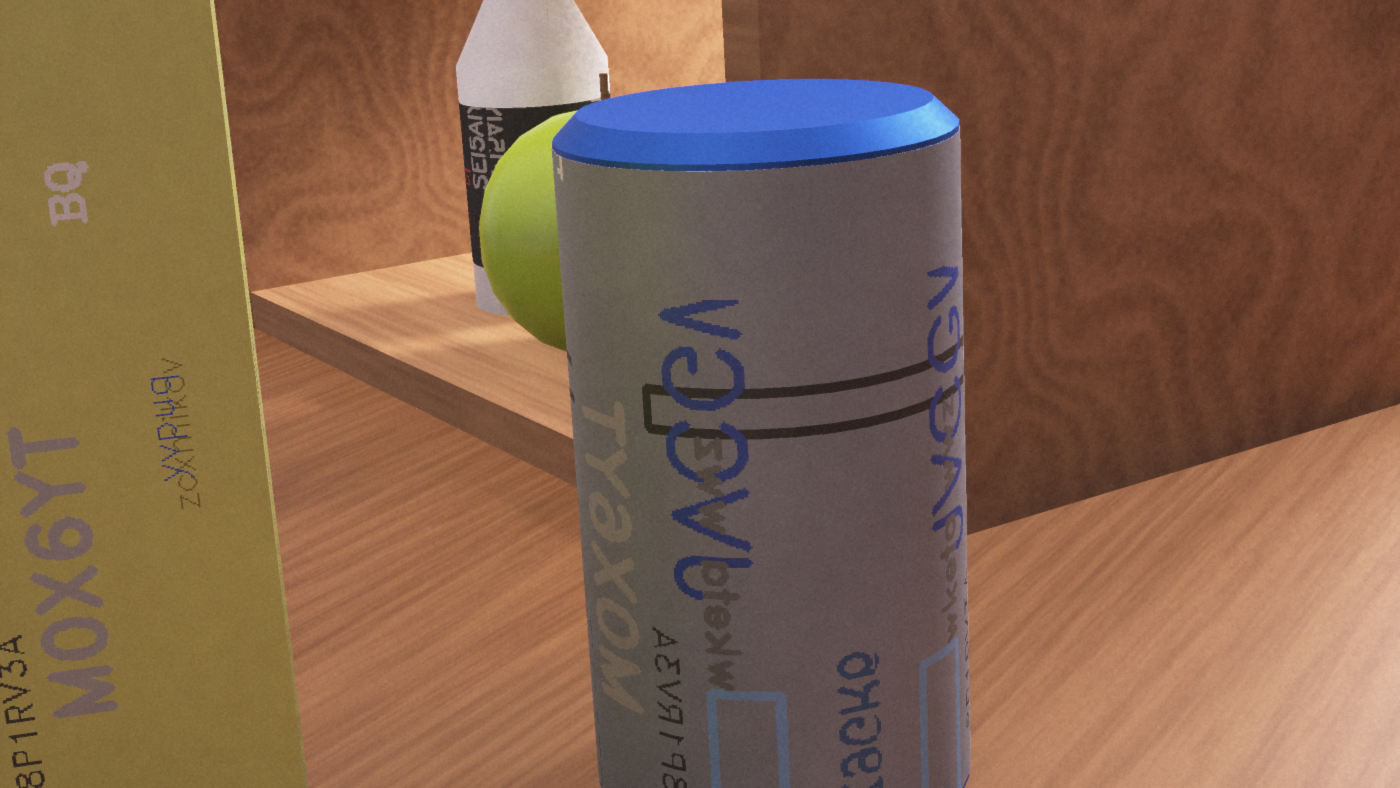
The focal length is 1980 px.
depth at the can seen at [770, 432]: 0.302 m
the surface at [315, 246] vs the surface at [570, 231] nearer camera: the surface at [570, 231]
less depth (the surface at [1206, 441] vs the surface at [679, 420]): the surface at [679, 420]
